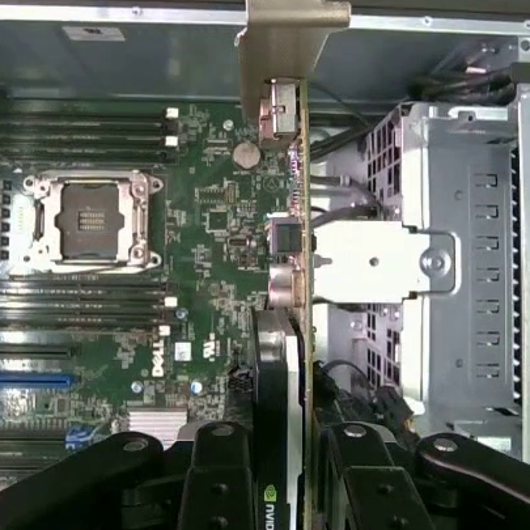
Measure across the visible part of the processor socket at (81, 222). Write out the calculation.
True span ≈ 8.2 cm
Edges: (34, 222), (147, 222)
Span in the image = 147 - 34 = 113 px
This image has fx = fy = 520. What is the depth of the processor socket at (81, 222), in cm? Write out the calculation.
Distance from the camera = focal length · true span / span in the image = 520 · 8.2 / 113 = 37.7 cm
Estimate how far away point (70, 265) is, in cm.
37.5
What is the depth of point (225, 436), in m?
0.10
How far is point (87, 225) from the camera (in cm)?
37.7
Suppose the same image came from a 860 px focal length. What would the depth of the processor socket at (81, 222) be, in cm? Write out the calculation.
Distance from the camera = focal length · true span / span in the image = 860 · 8.2 / 113 = 62.4 cm
